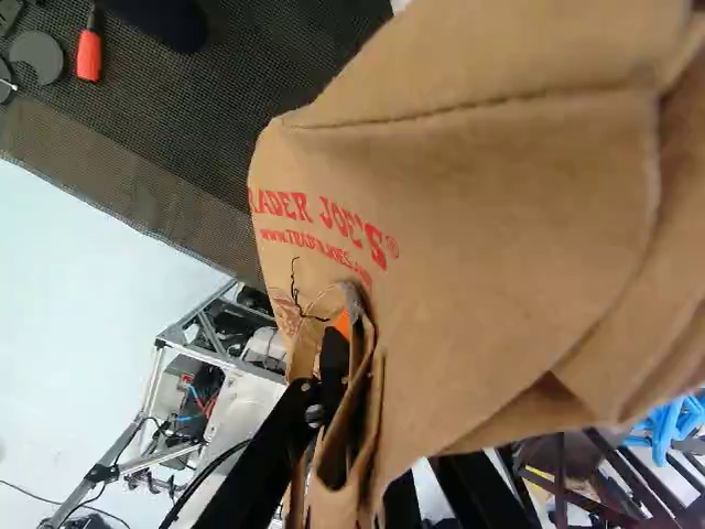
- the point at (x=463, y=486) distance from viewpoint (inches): 3
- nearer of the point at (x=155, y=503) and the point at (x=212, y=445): point at (x=212, y=445)
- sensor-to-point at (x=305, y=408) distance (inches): 5
